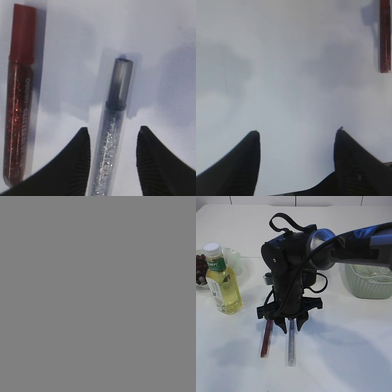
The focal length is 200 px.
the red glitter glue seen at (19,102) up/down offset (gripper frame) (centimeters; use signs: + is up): 1.4
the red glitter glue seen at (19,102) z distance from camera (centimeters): 12.7
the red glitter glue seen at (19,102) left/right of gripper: left
